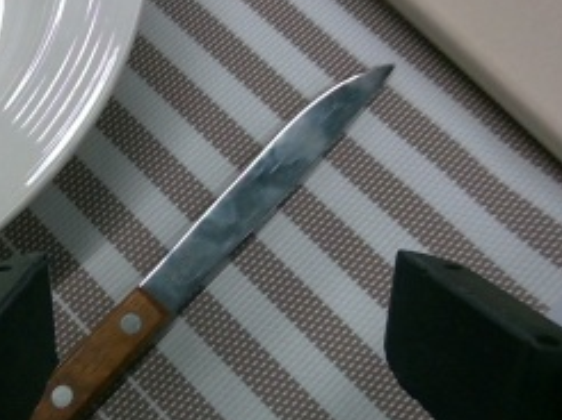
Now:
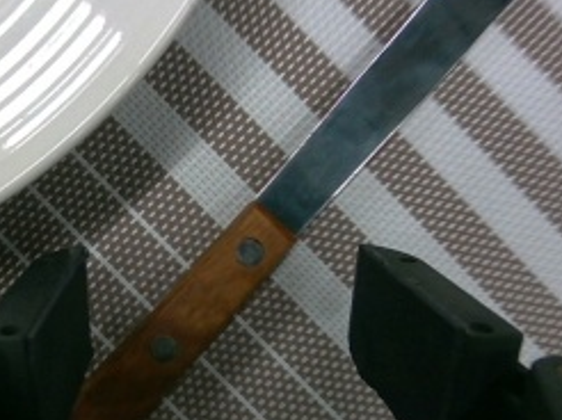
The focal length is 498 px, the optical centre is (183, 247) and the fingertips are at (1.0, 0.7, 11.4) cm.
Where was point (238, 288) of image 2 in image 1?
[120, 350]
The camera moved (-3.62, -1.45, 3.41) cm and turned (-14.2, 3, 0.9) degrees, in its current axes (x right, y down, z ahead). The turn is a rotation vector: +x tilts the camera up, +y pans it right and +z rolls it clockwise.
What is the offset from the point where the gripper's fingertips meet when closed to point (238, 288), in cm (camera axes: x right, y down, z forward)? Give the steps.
Match in image 1: (120, 350)
Lens distortion: small
Corrected for the turn = (120, 350) rotated by (14.2, -3, -0.9) degrees = (95, 227)
Disparity in x = 95 - 238 = -143 px
Pixels from centre = 95 - 183 = -88 px
Depth = (focal length * move right - pixels from centre * move ahead) / disparity = (498 * (-3.62) - (-88) * 3.41) / (-143) = (-1802.76 - (-300.08)) / (-143) = -1502.68 / (-143) = 10.5 cm
Right of the camera = (x - centre x) * depth / focal length = (238 - 183) * 10.5 / 498 = 1.2 cm
Down from the camera = (y - centre y) * depth / focal length = (288 - 247) * 10.5 / 498 = 0.9 cm
From the fingertips = (right, down, depth) - fingertips = (1.2, 0.9, 10.5) - (1.0, 0.7, 11.4) = (0.2, 0.2, -0.9) cm
If I closed now, would that point be between the fingertips? yes
